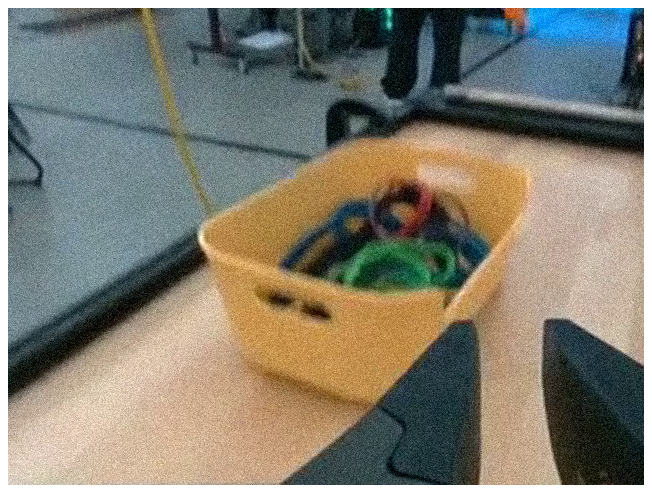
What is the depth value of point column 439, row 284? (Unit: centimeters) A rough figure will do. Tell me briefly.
Depth: 38 cm.
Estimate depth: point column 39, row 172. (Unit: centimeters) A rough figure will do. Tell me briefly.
Somewhere near 294 cm.
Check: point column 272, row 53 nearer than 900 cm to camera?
Yes
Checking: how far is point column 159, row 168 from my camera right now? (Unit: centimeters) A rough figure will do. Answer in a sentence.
It's about 300 cm away.
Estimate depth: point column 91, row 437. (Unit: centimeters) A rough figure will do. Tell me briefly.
Maybe 35 cm.
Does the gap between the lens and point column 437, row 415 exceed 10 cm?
No
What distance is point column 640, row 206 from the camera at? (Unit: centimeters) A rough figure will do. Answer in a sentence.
The depth is 55 cm.
